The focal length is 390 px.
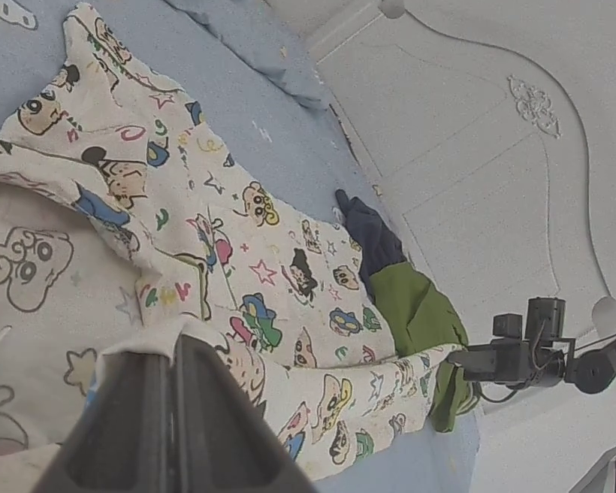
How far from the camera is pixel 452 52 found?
1.221 metres

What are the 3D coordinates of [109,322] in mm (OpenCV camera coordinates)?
(-99, 44, 188)

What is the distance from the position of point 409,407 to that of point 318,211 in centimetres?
30.9

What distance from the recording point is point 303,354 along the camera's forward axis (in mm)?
363

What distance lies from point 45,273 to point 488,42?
4.622 feet

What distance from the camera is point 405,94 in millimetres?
1281

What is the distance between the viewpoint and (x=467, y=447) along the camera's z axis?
85.1 cm

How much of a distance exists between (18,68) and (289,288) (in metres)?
0.294

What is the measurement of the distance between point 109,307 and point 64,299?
0.031m

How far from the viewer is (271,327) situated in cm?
33.9

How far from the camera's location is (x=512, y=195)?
111.4 cm

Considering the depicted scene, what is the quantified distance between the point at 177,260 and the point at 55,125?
0.114m

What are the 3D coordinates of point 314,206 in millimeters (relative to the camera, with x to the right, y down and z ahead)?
(11, -62, 629)

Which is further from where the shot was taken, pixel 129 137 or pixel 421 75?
pixel 421 75

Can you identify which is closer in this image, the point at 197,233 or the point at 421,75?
the point at 197,233

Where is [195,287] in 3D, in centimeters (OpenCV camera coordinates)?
(-6.6, 2.7, 23.6)

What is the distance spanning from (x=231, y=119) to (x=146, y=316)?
13.70 inches

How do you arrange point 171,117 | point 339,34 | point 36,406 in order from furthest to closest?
point 339,34 → point 171,117 → point 36,406

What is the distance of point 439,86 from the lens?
1231 mm

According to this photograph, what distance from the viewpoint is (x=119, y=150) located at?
225 mm

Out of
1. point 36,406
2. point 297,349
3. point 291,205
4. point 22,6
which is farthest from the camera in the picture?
point 291,205

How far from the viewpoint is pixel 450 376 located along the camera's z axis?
2.301ft

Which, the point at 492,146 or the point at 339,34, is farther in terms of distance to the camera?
the point at 339,34
